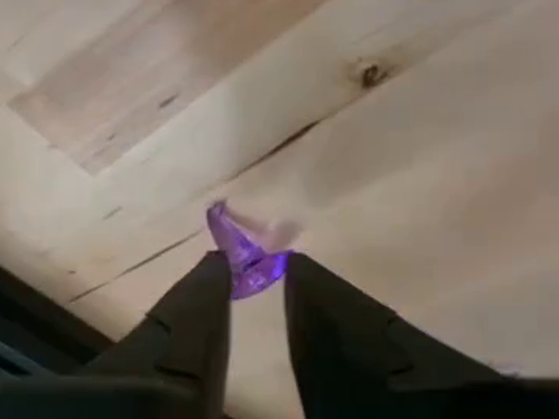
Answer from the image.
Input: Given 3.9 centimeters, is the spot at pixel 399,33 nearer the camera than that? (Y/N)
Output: N.
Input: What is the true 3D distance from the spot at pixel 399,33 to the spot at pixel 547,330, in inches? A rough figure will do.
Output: 4 inches or so.
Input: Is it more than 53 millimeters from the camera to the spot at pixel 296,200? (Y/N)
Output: Y.
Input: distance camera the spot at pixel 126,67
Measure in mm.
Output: I'd estimate 93 millimeters.
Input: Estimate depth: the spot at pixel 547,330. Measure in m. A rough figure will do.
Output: Looks like 0.14 meters.
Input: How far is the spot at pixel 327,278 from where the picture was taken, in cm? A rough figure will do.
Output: I'd estimate 9 centimeters.
